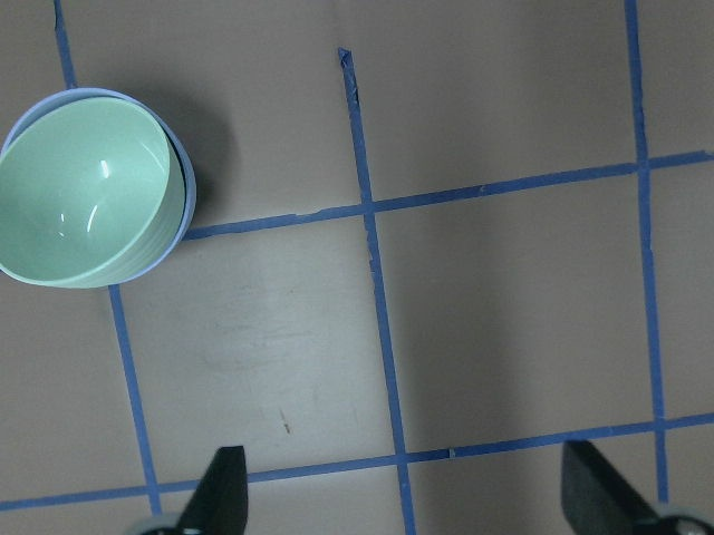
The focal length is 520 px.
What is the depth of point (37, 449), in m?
0.497
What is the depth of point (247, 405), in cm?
48.8
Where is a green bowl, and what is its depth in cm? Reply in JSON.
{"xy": [93, 195], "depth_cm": 45.3}
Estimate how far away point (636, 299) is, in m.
0.467
